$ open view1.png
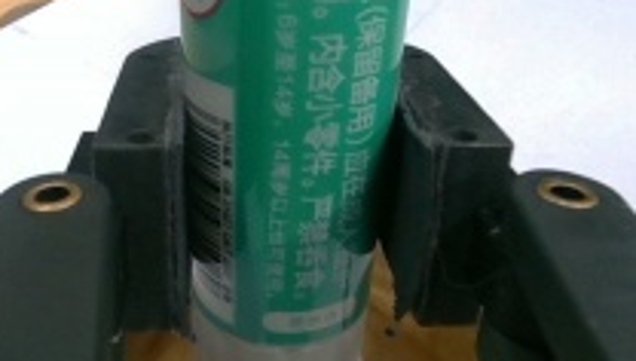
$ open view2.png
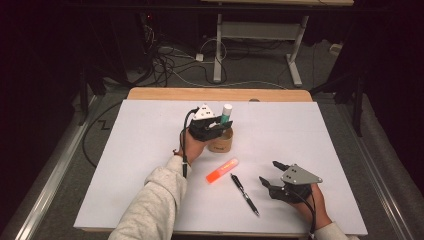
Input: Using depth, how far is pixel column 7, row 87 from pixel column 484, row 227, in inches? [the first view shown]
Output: It comes to 9.1 inches.
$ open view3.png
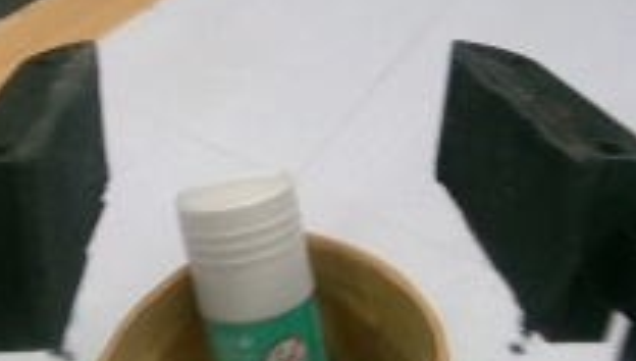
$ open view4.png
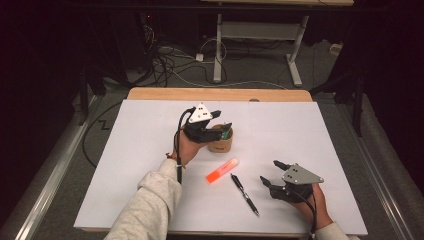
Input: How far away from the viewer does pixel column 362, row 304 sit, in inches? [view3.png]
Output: I'd estimate 6.4 inches.
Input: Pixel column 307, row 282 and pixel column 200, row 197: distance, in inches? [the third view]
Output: Somewhere around 1.1 inches.
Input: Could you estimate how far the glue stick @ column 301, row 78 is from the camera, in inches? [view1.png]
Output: The depth is 3.1 inches.
